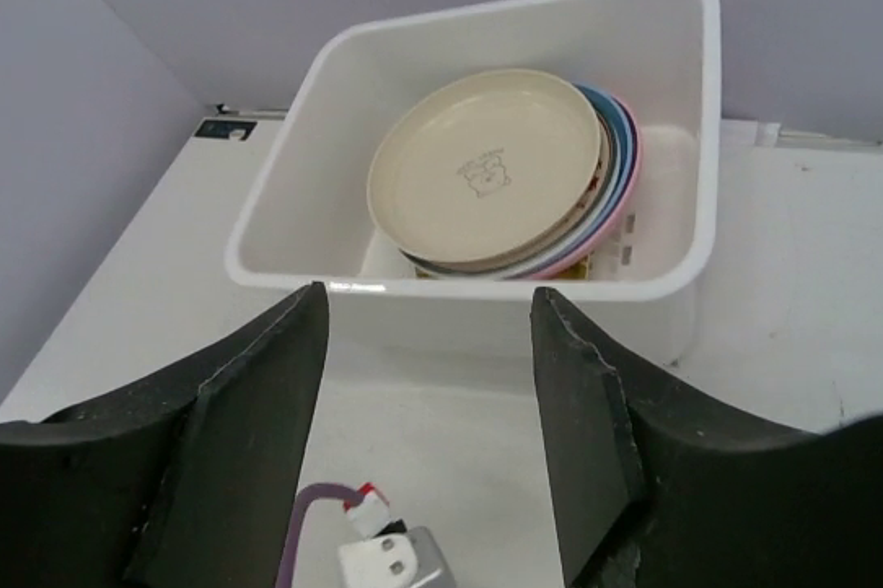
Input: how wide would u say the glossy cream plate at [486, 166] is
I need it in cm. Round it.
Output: Around 19 centimeters.
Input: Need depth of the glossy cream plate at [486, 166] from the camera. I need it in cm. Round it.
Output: Around 53 centimeters.
